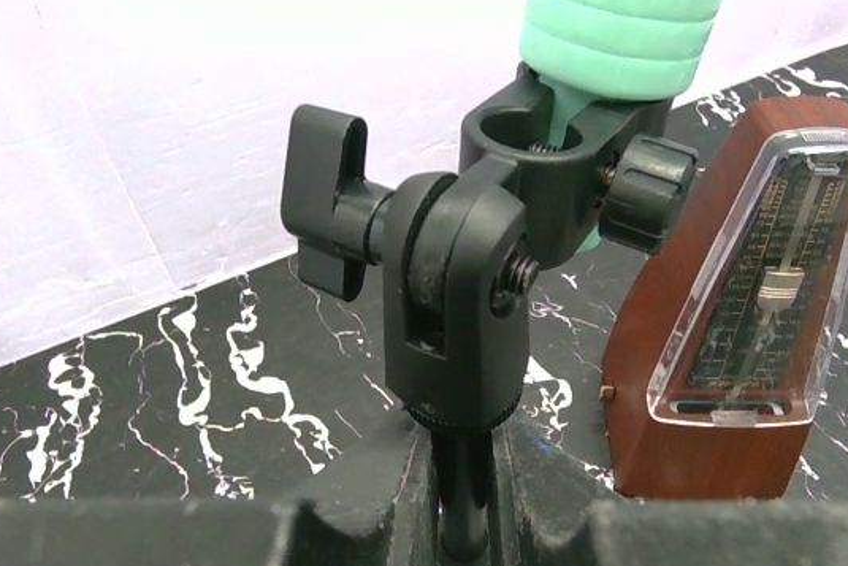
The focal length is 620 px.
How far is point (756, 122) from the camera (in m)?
0.226
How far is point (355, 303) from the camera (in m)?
0.433
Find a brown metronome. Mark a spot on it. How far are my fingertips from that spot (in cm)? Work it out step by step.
Where the fingertips would meet: pixel (463, 392), depth ≈ 14.9 cm
Brown metronome: pixel (717, 354), depth ≈ 27.6 cm
Ahead = object depth − fingertip depth = 27.6 − 14.9 = 12.7 cm
Right of the fingertips ≈ 11.1 cm
Down from the fingertips ≈ -0.1 cm
Distance = √(ahead² + right² + down²) = √(12.7² + 11.1² + (-0.1)²) = 16.9 cm
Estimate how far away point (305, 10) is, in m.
0.368
